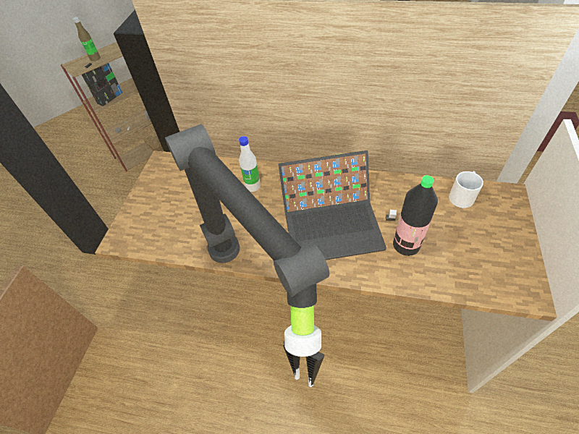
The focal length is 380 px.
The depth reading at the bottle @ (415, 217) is 1.08 metres.
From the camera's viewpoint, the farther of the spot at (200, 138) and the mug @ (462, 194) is the mug @ (462, 194).
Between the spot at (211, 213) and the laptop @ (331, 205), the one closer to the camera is the spot at (211, 213).
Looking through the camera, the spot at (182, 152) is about 0.82 metres away.
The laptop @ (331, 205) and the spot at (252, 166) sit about 0.31 metres from each other.
